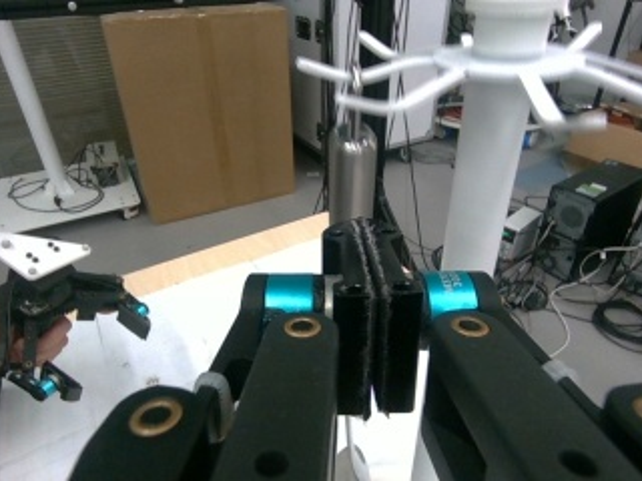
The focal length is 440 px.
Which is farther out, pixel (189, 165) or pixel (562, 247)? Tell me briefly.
Given pixel (189, 165) and pixel (562, 247), the farther one from the lens is pixel (189, 165).
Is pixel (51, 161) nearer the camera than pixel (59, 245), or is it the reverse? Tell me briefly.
Comparing how far pixel (51, 161) and pixel (59, 245) are from the camera, the nearer is pixel (59, 245).
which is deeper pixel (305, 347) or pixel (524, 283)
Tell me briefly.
Between pixel (305, 347) and pixel (524, 283), the more distant from the lens is pixel (524, 283).
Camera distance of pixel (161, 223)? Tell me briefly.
Pixel (161, 223) lies at roughly 6.8 ft from the camera.
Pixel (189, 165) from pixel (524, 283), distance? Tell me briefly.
The distance of pixel (189, 165) from pixel (524, 283) is about 5.0 ft.
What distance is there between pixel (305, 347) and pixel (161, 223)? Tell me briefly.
Taking depth into account, pixel (305, 347) and pixel (161, 223) are 7.1 ft apart.
